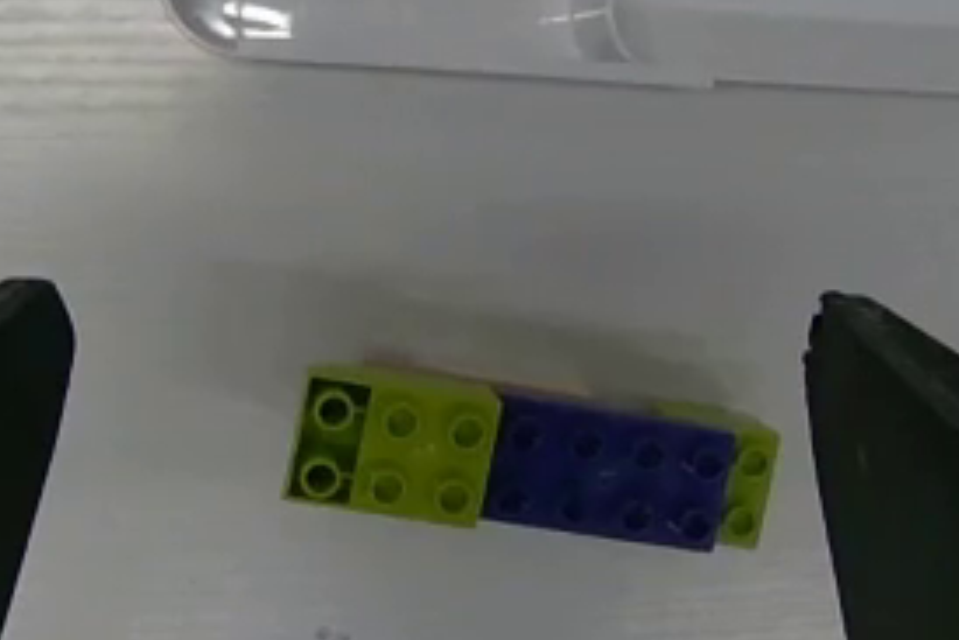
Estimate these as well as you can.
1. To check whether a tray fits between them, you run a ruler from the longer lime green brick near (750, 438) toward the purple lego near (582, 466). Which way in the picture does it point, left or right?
left
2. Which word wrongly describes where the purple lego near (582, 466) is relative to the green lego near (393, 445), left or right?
left
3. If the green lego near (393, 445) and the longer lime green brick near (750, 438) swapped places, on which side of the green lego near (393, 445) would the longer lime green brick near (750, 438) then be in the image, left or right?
left
